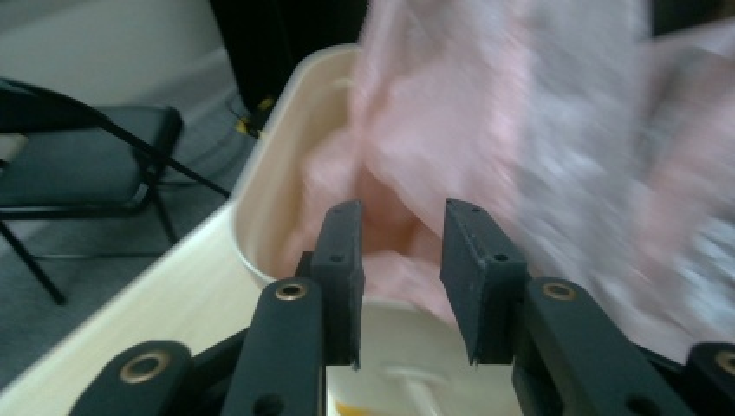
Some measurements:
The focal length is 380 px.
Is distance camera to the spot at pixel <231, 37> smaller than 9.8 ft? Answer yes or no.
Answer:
Yes
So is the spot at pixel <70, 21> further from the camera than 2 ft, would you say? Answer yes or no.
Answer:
Yes
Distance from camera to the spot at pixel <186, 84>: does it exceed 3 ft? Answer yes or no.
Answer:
Yes
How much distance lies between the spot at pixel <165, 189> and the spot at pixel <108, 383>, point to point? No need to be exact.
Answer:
Roughly 5 ft
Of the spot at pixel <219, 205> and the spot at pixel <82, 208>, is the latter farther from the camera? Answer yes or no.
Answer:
No
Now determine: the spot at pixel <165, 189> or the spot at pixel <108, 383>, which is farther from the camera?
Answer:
The spot at pixel <165, 189>
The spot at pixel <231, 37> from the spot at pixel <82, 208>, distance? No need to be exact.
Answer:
Roughly 3 ft
